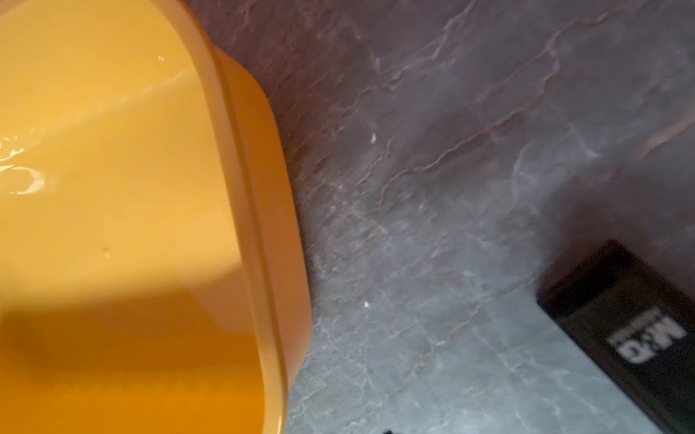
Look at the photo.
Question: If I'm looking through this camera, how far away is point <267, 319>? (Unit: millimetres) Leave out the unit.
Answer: 99

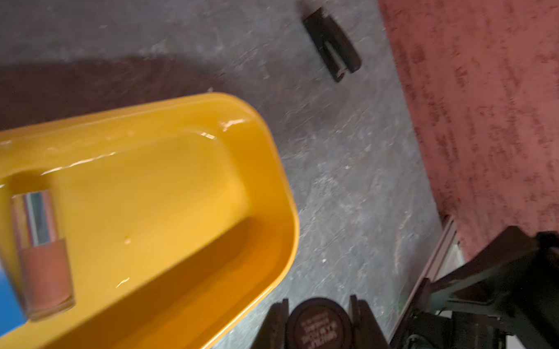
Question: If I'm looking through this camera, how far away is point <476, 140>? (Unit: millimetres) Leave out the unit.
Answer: 574

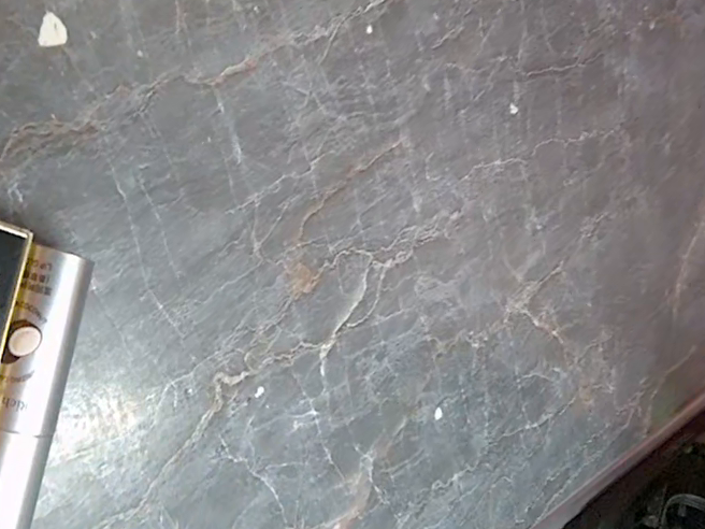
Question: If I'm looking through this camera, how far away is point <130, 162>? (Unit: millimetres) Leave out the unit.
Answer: 201

